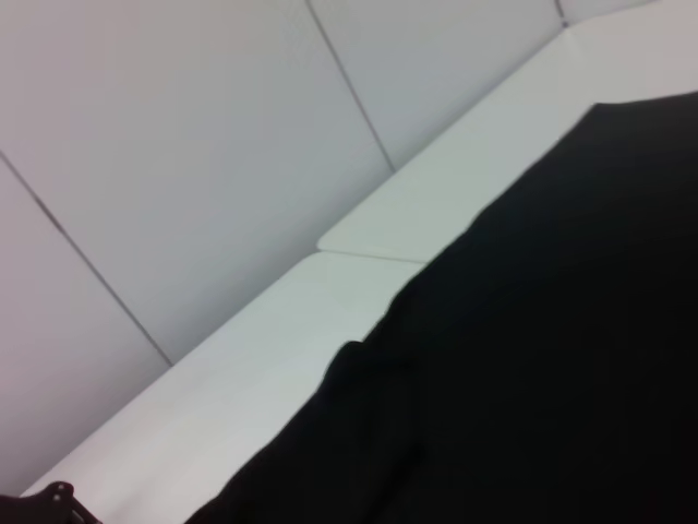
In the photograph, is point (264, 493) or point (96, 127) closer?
point (264, 493)

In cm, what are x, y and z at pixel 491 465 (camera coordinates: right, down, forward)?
(7.8, 11.6, 38.0)

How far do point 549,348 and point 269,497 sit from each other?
0.694 feet

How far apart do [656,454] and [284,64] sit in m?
0.63

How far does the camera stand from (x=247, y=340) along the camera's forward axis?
27.31 inches

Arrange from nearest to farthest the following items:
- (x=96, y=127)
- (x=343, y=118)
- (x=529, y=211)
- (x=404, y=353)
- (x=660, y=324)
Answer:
(x=660, y=324) → (x=404, y=353) → (x=529, y=211) → (x=96, y=127) → (x=343, y=118)

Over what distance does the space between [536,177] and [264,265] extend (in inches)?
14.23

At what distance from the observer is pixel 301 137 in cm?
83.8

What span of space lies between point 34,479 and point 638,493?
67.0 cm

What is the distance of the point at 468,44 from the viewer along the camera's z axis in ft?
3.10

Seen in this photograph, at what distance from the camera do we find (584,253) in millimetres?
510

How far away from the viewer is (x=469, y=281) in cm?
55.9

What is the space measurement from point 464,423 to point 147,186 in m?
0.49

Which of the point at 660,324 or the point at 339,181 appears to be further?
the point at 339,181

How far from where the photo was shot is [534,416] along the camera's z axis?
39.5cm

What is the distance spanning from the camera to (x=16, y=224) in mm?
700

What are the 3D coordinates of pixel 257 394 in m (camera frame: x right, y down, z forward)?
(-0.087, 0.116, 0.587)

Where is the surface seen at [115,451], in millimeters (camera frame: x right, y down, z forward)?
(-229, 179, 634)

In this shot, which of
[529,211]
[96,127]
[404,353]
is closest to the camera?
[404,353]

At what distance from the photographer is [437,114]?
3.082 ft

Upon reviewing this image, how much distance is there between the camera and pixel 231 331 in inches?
28.82

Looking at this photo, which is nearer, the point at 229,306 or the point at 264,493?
the point at 264,493

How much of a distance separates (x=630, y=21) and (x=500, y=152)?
0.33m
